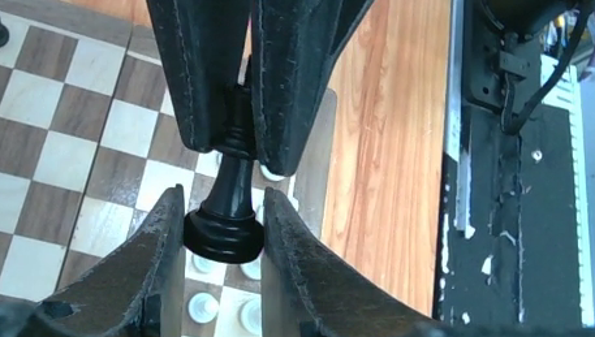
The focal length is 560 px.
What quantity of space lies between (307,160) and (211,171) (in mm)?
65

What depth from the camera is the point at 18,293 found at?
27.6 cm

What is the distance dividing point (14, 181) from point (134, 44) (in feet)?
0.363

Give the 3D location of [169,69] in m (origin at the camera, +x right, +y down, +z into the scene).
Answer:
(-0.026, -0.020, 0.112)

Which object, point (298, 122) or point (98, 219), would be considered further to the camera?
point (98, 219)

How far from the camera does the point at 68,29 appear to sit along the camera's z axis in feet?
1.067

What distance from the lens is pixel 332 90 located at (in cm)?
39.1

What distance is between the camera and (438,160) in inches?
17.26

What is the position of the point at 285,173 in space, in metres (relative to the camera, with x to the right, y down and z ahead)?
(-0.003, 0.001, 0.121)

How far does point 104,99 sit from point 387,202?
0.207 m

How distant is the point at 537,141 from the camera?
48.0 cm

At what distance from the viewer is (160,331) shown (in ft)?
0.229

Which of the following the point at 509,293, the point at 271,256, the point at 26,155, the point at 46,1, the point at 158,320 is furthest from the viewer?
the point at 509,293

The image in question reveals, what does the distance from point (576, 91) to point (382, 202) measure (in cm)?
23.1

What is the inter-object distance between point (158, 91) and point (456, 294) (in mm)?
247

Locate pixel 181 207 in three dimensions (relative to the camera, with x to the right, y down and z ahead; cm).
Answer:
(-2.7, 0.9, 13.1)

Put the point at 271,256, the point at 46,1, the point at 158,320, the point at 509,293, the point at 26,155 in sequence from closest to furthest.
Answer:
the point at 158,320 → the point at 271,256 → the point at 26,155 → the point at 46,1 → the point at 509,293

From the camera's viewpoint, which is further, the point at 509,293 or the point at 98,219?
the point at 509,293

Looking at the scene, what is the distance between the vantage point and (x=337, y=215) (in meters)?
0.391

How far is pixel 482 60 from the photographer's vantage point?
18.83 inches

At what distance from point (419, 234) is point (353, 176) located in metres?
0.062

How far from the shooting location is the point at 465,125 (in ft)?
1.507

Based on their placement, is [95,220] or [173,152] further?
[173,152]
